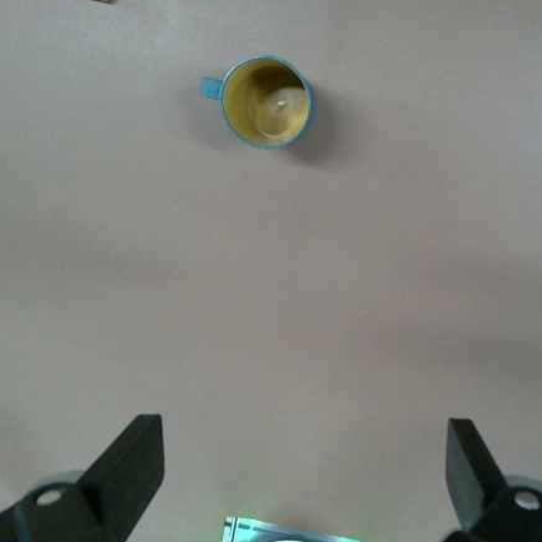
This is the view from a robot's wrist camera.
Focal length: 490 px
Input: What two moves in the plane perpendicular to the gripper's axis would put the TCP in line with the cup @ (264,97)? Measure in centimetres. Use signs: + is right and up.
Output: (-6.9, 18.5)
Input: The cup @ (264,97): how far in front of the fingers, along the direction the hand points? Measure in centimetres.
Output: 38.6
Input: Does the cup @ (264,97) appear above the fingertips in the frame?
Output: yes
